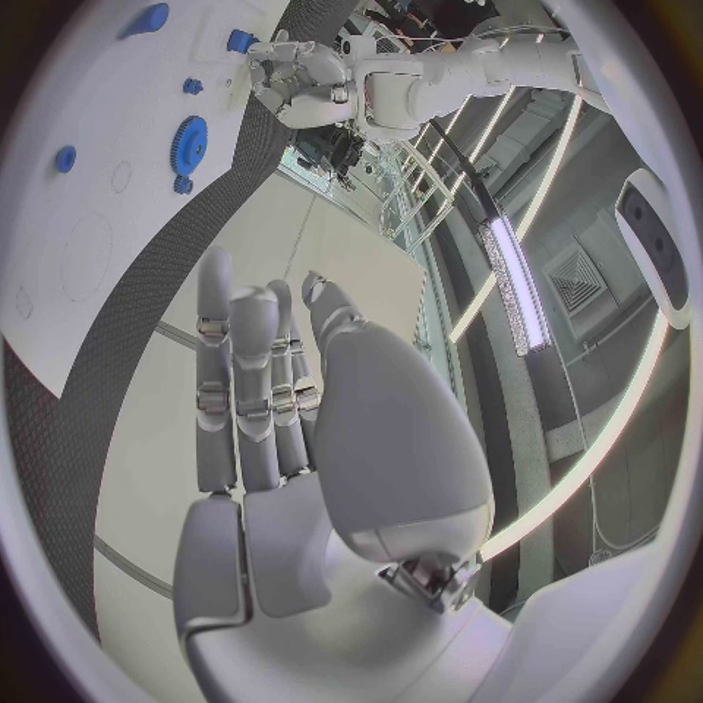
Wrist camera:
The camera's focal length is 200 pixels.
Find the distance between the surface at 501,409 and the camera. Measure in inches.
Roughly 63.7 inches.

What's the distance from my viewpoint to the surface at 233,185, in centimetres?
It's 33.9 centimetres away.

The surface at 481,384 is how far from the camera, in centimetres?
I'd estimate 185.1 centimetres.

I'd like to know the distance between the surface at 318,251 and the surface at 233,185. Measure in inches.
That's roughly 28.8 inches.

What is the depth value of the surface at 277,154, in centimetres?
It's about 54.4 centimetres away.

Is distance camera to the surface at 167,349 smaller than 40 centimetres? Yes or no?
No.

